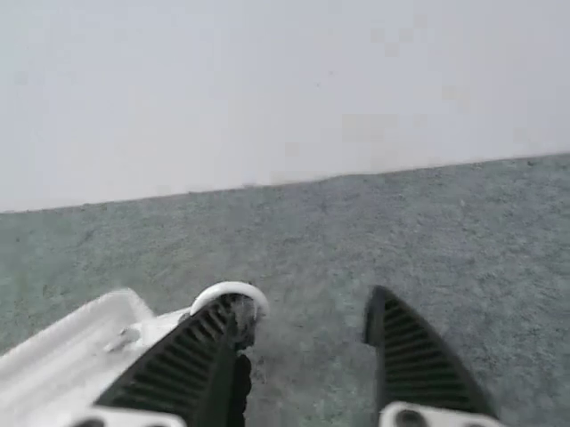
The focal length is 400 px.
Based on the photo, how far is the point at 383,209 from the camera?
412 mm

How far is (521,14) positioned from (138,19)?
1.087 feet

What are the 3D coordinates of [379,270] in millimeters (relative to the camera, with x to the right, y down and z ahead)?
(77, 51, 356)

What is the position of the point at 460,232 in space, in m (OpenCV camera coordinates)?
(0.158, 0.018, 0.379)

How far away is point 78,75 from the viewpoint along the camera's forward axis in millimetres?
369

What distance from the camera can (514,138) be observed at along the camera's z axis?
441 mm

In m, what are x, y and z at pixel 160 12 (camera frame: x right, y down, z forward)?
(-0.111, -0.169, 0.338)

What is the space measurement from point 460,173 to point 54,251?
43.9cm

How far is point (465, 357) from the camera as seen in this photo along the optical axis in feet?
0.959

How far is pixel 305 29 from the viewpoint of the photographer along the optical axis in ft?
1.165

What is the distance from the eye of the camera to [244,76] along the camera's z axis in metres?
0.380

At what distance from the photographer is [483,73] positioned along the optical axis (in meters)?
0.390

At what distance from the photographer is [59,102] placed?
386mm

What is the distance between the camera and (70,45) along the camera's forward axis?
0.350 meters

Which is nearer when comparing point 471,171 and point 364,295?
point 364,295

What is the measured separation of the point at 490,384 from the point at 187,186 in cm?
35.2

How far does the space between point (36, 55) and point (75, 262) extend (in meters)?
0.196

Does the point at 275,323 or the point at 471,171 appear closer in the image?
the point at 275,323

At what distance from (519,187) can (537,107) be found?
0.085 m

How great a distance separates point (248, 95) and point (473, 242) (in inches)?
10.00
